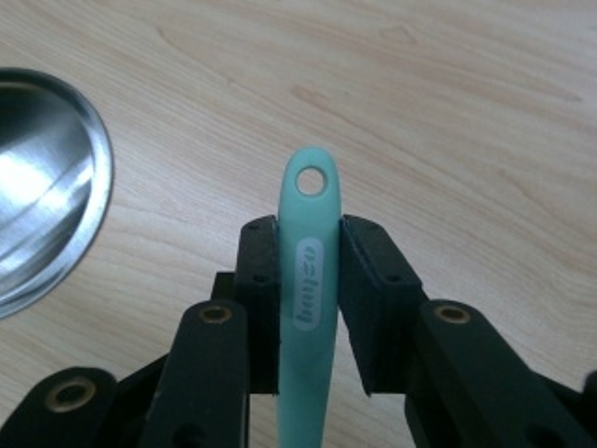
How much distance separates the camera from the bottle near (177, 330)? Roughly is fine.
This photo doesn't show any bottle.
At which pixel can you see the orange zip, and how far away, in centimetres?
I can't see the orange zip here.
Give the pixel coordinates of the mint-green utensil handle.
(308, 271)
